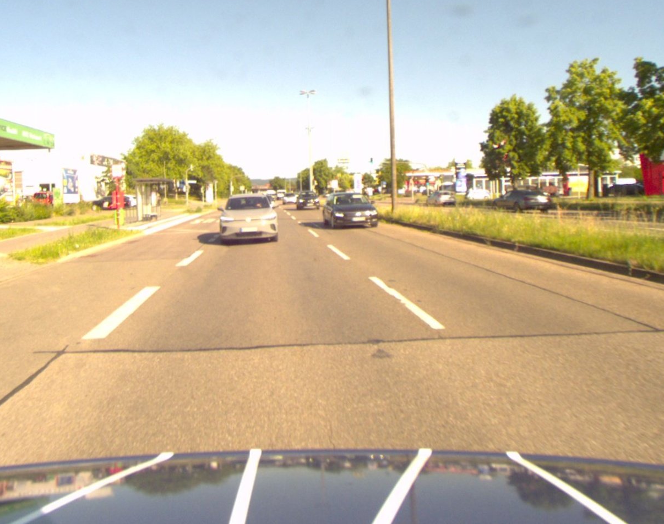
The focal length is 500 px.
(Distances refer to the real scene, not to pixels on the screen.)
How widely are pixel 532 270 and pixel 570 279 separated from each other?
894mm

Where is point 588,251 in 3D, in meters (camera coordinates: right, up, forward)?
(4.62, 0.28, 10.19)

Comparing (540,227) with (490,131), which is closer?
(540,227)

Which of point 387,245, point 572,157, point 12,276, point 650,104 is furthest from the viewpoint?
point 572,157

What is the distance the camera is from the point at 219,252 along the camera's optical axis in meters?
14.7

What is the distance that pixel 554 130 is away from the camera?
45224mm

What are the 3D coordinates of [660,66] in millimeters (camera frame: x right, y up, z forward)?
(20416, 12607, 34080)

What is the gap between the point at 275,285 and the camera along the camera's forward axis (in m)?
8.96

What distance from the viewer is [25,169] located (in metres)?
50.8

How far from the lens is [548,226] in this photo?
41.6 ft

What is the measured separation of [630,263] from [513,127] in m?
51.2

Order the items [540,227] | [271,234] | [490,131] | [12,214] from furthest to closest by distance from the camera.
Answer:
[490,131]
[12,214]
[271,234]
[540,227]

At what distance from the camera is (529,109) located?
53.0m

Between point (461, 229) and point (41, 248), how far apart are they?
13073 mm

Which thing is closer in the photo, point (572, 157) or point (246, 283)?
point (246, 283)

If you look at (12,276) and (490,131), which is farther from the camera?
(490,131)

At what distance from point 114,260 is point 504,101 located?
52197 mm

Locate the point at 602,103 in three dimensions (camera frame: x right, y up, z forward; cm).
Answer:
(2064, 1258, 4160)

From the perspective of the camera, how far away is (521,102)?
55.5m

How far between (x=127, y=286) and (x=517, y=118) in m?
52.5

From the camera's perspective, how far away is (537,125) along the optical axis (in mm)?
52674

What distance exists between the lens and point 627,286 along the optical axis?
841 cm

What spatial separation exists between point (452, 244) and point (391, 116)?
1078 centimetres
